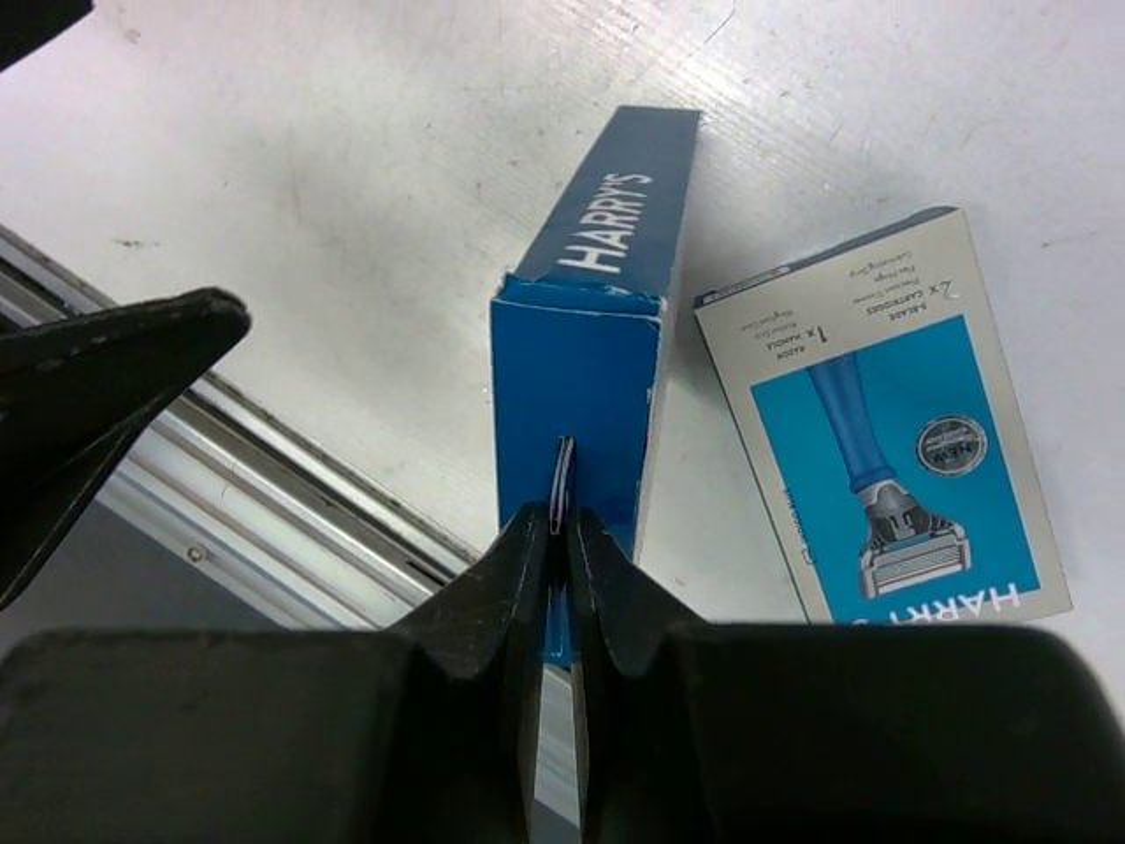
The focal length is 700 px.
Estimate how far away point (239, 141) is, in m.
0.355
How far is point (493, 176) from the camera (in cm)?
33.5
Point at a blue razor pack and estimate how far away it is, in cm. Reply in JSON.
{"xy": [584, 315], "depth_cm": 13.4}
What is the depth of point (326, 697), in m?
0.035
